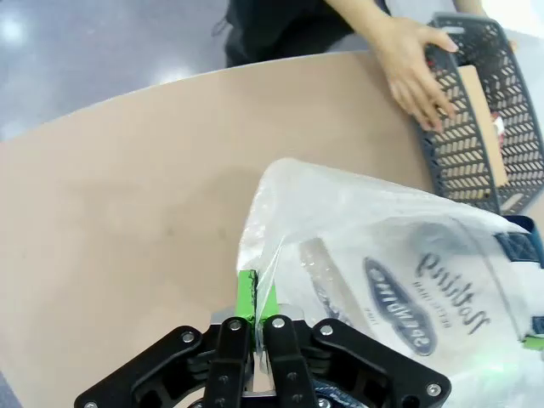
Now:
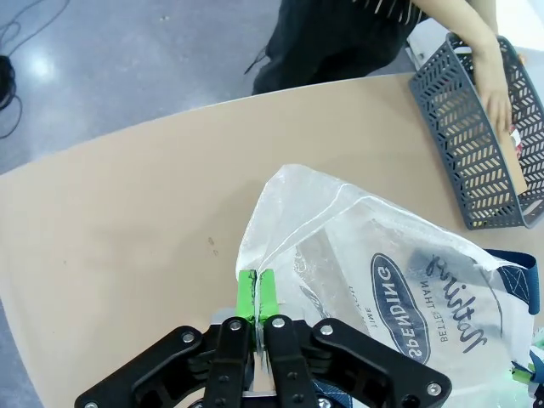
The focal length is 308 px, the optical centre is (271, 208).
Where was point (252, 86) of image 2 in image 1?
[222, 51]
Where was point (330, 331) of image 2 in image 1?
on the gripper
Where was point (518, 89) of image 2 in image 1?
[506, 76]
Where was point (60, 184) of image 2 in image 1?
[15, 172]
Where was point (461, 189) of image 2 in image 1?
[437, 177]
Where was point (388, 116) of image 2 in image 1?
[366, 96]
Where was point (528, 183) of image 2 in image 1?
[508, 173]
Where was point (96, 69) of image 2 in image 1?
[64, 35]
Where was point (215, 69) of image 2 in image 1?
[186, 33]
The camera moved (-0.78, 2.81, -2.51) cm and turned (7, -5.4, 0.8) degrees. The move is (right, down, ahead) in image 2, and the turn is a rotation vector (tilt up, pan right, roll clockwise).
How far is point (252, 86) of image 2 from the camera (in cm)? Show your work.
In image 1: (222, 51)
Lens distortion: too large to triangulate
Estimated depth ≈ 136.7 cm
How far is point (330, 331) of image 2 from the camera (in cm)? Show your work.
In image 1: it moves with the camera, so can't triangulate
Estimated depth ≈ 10.0 cm
